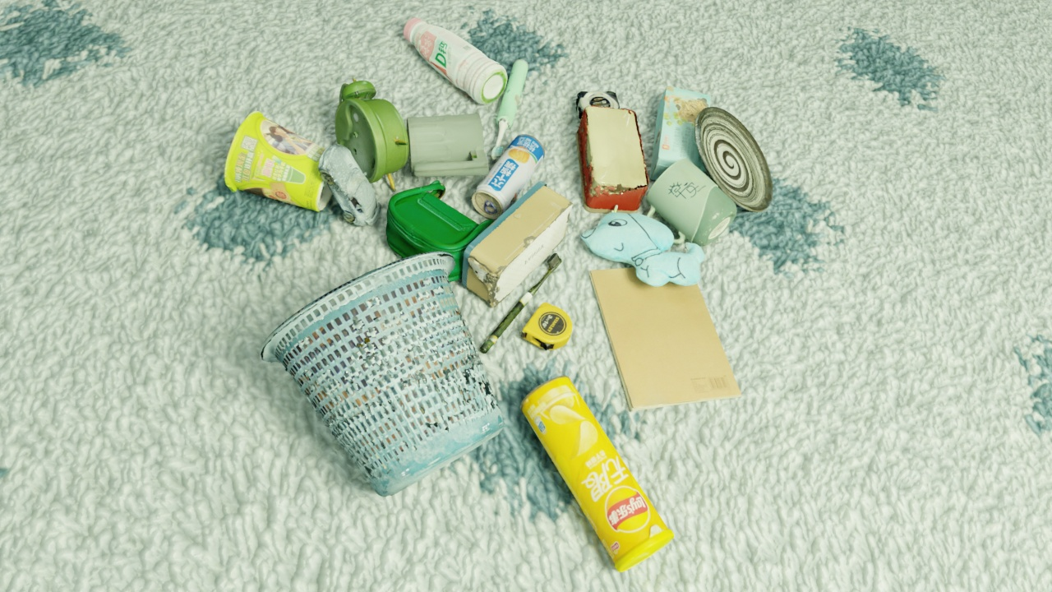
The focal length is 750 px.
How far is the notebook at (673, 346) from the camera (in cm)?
98.9
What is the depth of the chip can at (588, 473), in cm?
83.6
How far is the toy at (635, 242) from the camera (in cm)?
103.5
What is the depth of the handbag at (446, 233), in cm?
99.8
